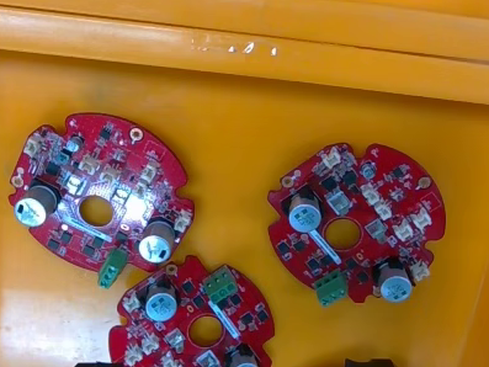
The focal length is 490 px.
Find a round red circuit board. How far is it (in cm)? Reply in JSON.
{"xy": [138, 177], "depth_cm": 24.1}
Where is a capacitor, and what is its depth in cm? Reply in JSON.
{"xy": [157, 243], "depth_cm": 23.5}
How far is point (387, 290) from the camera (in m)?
0.249
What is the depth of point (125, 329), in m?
0.262
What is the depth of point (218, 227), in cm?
26.1
